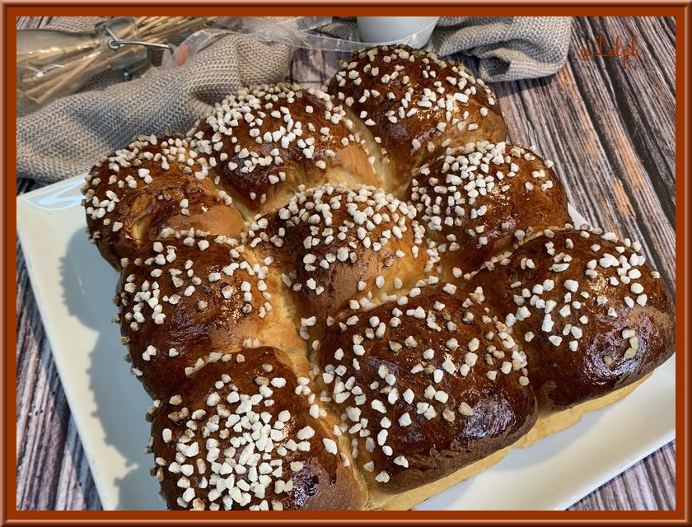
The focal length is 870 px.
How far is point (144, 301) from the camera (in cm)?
42.5
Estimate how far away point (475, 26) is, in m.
0.601
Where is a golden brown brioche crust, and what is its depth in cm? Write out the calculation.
Pixel: (359, 289)
Edge pixels: (120, 285), (668, 297)
Size in pixels = √((668 - 120)² + (297 - 285)²) = 548 px
Actual size ≈ 26.8 cm
Distance from the camera = focal length · actual size / size in pixels = 870 · 26.8 / 548 = 42.5 cm
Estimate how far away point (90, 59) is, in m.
0.578
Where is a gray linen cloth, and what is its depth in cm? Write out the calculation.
Pixel: (231, 71)
Edge pixels: (16, 124), (568, 25)
Size in pixels = √((568 - 16)² + (124 - 25)²) = 561 px
Actual size ≈ 35.8 cm
Distance from the camera = focal length · actual size / size in pixels = 870 · 35.8 / 561 = 55.5 cm
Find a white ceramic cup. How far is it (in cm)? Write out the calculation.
Pixel: (396, 30)
Edge pixels: (358, 30), (433, 29)
Size in pixels = √((433 - 358)² + (30 - 29)²) = 75 px
Actual size ≈ 5.1 cm
Distance from the camera = focal length · actual size / size in pixels = 870 · 5.1 / 75 = 59.2 cm
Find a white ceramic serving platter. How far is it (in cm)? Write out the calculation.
Pixel: (125, 399)
Edge pixels: (46, 330), (624, 468)
Size in pixels = √((624 - 46)² + (468 - 330)²) = 594 px
Actual size ≈ 31.3 cm
Distance from the camera = focal length · actual size / size in pixels = 870 · 31.3 / 594 = 45.8 cm
